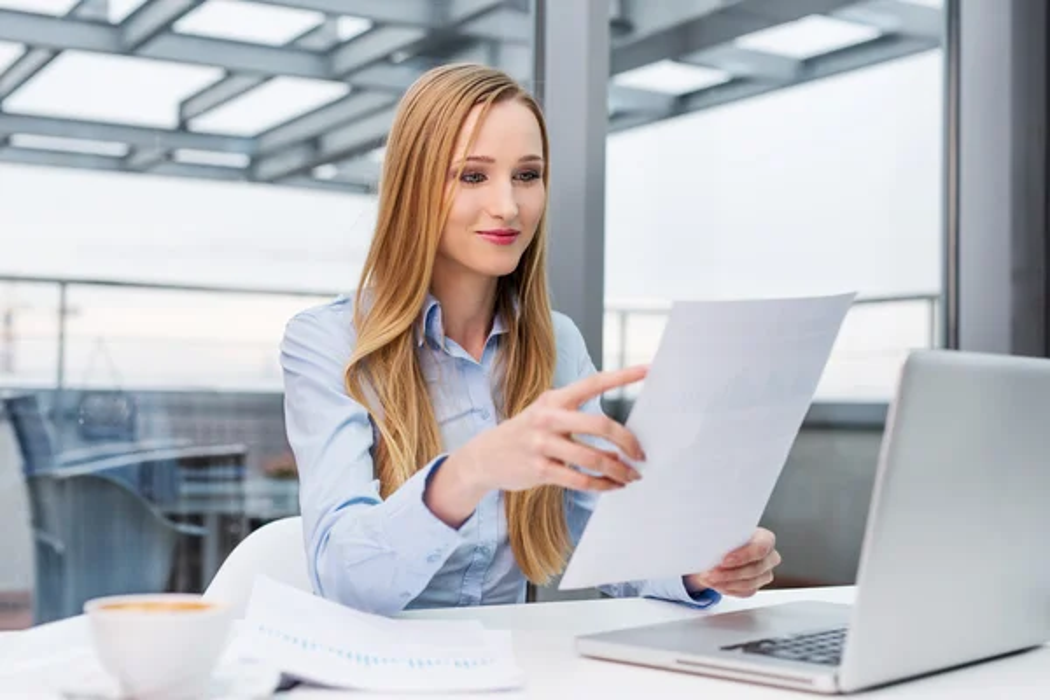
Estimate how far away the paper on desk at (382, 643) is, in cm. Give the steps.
Endpoints: (244, 620), (522, 680)
Real span ≈ 22.8 cm
Span in the image = √((522 - 244)² + (680 - 620)²) = 284 px
Focal length ≈ 1220 px
Depth = focal length · real span / span in the image = 1220 · 22.8 / 284 = 97.9 cm
